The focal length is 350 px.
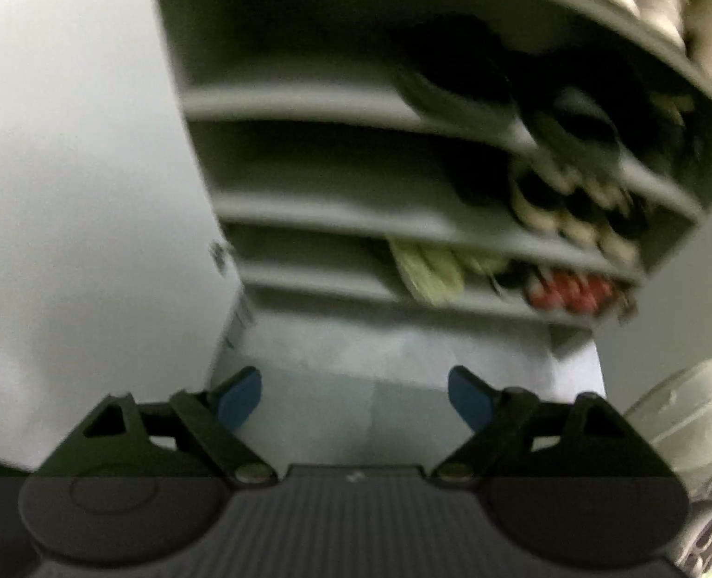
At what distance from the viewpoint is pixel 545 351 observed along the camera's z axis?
2.554ft

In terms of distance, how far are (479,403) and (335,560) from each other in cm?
8.1

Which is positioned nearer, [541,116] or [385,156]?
[541,116]

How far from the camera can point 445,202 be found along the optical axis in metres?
0.474

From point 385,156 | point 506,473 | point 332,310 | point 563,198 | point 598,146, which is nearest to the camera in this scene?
point 506,473

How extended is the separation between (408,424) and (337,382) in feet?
0.565

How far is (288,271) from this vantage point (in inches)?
23.94

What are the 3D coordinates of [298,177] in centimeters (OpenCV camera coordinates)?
(-8.4, -16.2, 47.7)

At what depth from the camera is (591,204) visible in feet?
1.331

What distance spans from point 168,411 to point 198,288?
0.426 metres

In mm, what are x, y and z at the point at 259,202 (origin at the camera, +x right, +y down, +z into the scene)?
(-132, -119, 451)

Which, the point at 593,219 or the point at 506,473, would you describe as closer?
the point at 506,473

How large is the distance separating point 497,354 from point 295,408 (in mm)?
480

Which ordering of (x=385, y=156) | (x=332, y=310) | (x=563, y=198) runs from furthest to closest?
(x=332, y=310)
(x=385, y=156)
(x=563, y=198)

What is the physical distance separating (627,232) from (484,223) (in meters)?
0.246

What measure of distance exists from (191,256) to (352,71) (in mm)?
319

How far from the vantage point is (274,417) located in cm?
65.0

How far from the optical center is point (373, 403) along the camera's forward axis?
0.682 metres

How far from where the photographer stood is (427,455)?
626mm

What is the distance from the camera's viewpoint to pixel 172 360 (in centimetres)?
43.1

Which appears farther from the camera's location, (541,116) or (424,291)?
(424,291)

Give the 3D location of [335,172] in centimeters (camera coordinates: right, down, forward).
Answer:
(-3.1, -17.3, 48.8)

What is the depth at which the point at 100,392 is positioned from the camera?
289mm
